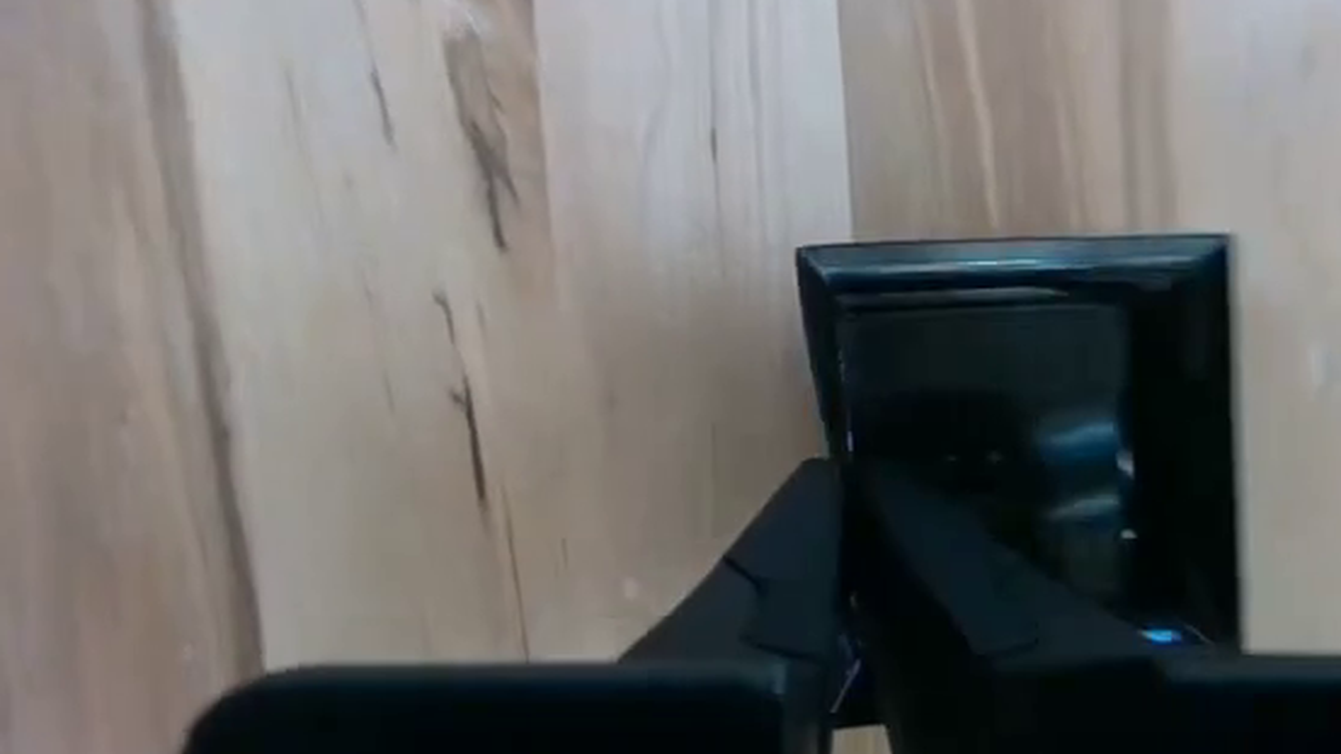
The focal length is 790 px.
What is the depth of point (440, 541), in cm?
11.1
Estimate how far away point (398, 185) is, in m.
0.11
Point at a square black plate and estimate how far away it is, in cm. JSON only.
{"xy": [1024, 362], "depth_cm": 10.8}
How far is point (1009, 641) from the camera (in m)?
0.06
